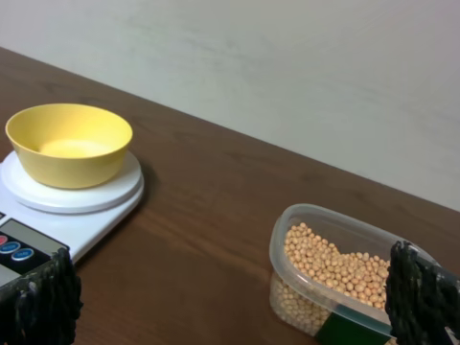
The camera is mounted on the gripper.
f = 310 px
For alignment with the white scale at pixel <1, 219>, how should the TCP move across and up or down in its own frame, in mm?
Left: 207 mm; down: 86 mm.
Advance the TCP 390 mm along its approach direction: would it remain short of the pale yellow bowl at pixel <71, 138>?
No.
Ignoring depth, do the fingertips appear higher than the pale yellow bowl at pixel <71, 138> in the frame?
No.
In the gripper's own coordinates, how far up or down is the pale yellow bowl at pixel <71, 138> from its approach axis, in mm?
Down: 43 mm.
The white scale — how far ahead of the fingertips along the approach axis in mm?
~163 mm.
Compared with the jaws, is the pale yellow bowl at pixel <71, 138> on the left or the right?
Left.
